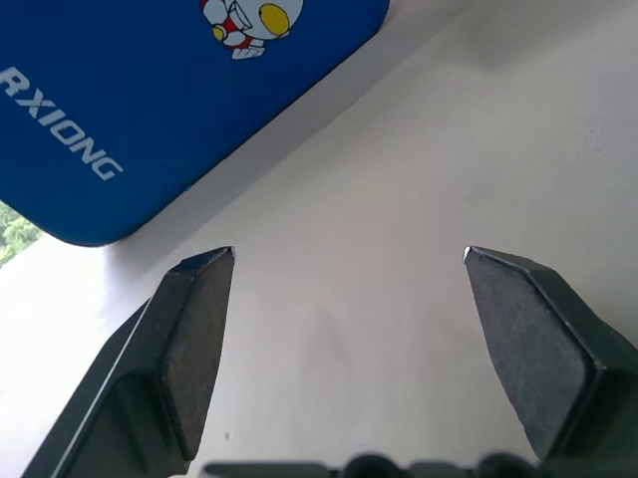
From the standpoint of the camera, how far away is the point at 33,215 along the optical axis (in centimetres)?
27.2

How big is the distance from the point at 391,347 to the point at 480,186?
71 mm

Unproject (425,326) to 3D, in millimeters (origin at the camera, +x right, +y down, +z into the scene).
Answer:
(31, 25, 114)

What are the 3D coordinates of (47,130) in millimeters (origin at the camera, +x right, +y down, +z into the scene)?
(-174, -71, 249)

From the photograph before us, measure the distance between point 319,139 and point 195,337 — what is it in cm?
19.0

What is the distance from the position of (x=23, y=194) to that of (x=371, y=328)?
0.26 metres

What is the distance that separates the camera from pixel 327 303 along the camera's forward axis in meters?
0.14

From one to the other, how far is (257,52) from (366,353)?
0.24 metres

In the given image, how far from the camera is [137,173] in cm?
28.7

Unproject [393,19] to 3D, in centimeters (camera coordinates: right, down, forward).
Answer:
(6.2, -18.6, 32.6)

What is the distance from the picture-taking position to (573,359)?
0.206 feet

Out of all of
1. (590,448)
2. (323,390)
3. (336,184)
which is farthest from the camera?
(336,184)

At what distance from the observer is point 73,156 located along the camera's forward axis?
0.26 metres

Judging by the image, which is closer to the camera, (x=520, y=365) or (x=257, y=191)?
(x=520, y=365)

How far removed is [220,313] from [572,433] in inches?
2.81

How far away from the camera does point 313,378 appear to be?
0.12 meters

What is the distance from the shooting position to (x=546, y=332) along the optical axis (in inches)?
2.72

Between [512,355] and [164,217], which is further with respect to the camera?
[164,217]

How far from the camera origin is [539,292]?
2.83 inches

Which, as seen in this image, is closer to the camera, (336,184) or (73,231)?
(336,184)

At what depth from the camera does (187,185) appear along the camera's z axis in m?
0.31

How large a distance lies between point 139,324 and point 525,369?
72mm

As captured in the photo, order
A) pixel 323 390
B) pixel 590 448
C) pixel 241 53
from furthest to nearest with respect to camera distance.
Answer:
pixel 241 53, pixel 323 390, pixel 590 448
